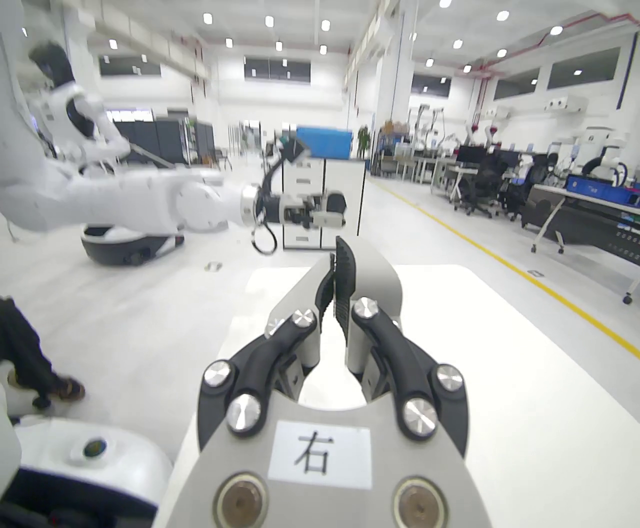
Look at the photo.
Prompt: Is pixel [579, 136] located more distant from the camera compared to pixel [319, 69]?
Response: no

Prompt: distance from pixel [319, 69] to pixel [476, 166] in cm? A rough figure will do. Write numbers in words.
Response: four hundred thirty-one centimetres

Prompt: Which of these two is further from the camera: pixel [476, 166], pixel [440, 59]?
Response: pixel [440, 59]

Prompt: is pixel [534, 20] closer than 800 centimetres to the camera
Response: yes

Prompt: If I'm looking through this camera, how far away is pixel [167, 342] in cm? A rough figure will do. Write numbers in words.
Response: one hundred twenty centimetres

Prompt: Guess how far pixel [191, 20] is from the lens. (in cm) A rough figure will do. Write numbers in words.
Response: four hundred forty-one centimetres

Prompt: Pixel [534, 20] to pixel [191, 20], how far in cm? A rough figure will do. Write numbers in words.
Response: six hundred thirty centimetres

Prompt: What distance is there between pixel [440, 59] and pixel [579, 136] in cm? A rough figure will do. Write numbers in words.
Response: four hundred twenty-nine centimetres

